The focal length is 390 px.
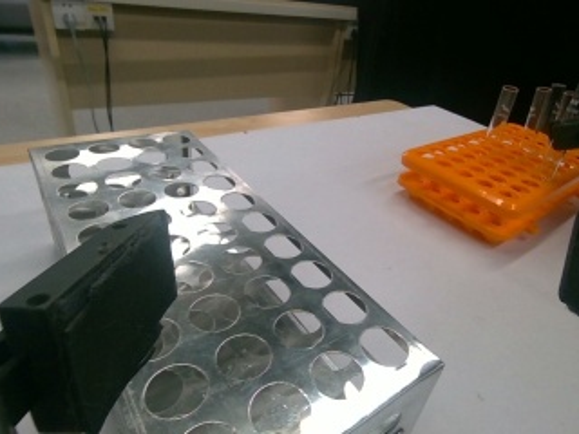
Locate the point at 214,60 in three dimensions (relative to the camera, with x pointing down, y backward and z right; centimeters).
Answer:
(-63.7, -163.0, -30.2)

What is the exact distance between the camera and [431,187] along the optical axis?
375mm

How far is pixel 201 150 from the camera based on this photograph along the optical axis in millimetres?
277

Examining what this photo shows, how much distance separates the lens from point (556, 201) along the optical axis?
37.4 cm

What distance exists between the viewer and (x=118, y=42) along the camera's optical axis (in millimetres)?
1426

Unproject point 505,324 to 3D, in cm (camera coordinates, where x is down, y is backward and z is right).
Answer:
(7.5, -26.1, 15.1)

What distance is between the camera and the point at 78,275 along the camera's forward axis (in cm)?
6.6

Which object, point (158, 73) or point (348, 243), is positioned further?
point (158, 73)

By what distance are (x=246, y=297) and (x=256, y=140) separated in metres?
0.350

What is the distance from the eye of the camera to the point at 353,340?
14.9 cm

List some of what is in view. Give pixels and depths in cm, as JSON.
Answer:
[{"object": "metal rack", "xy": [241, 299], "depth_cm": 16.2}]

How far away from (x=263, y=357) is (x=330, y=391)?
0.086ft

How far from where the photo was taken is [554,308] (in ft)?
0.913

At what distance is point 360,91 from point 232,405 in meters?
1.597

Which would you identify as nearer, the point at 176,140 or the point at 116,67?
the point at 176,140

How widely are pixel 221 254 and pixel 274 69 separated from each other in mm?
1737

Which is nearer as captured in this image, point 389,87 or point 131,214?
point 131,214

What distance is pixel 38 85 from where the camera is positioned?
8.687 ft
